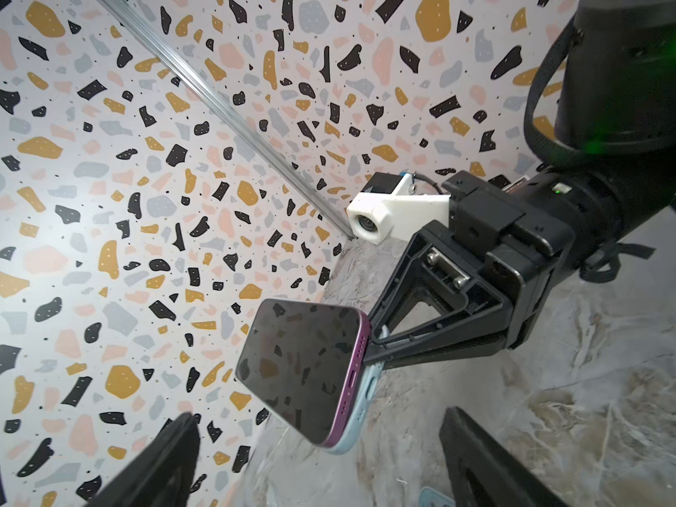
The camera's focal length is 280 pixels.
the purple phone located at (300, 369) side-to-side offset - 0.010 m to the left
the pale-blue phone case located at (361, 408) offset left or right - 0.024 m to the right
depth at the purple phone located at (300, 369) - 0.176 m
tool tip to the pale-blue phone case located at (361, 408) along axis - 0.043 m
